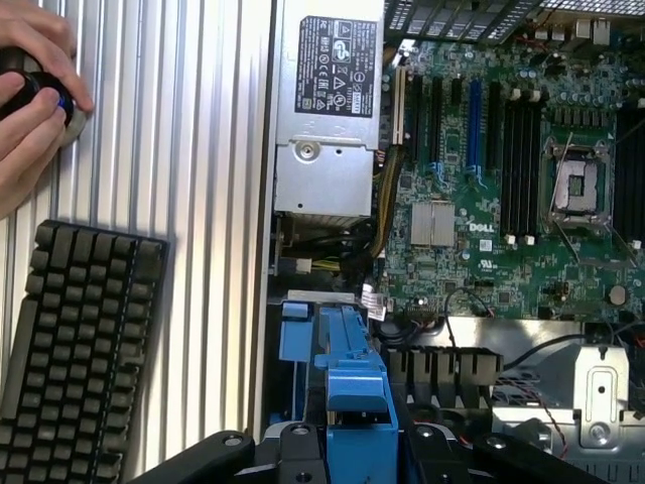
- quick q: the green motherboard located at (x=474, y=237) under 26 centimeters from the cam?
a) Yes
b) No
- b)
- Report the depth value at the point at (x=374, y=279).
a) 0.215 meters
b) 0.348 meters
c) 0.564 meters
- b)
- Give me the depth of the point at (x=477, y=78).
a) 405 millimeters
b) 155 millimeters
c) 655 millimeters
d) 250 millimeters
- a)
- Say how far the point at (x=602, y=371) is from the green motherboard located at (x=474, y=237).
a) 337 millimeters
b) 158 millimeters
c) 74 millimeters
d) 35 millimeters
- b)
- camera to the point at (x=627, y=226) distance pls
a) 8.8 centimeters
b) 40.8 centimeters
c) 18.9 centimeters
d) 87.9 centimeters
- b)
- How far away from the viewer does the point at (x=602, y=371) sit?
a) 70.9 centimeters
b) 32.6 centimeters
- b)
